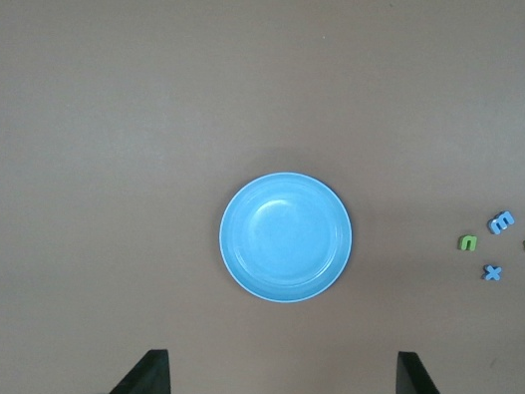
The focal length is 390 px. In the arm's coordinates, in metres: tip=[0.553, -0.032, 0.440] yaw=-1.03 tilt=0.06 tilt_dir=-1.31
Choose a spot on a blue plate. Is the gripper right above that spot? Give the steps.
Blue plate: at (285, 228)
Going straight down, the gripper lands at: (284, 238)
Offset right in the picture ~ 0.002 m
Offset up in the picture ~ 0.015 m
Picture right, in the arm's axes = (cos(yaw), sin(yaw)) = (cos(-1.03), sin(-1.03)) = (0.515, -0.857)
Picture up, in the arm's axes = (-sin(yaw), cos(yaw)) = (0.857, 0.515)
Move = offset right * picture right + offset up * picture up = 0.002 * (0.515, -0.857) + 0.015 * (0.857, 0.515) = (0.014, 0.006) m
Goal = tip + move = (0.553, -0.032) + (0.014, 0.006) = (0.567, -0.026) m
Distance to move = sqrt(0.014**2 + 0.006**2) = 0.015 m
Lined up (within 0.02 m)? 0.015 < 0.02, so yes
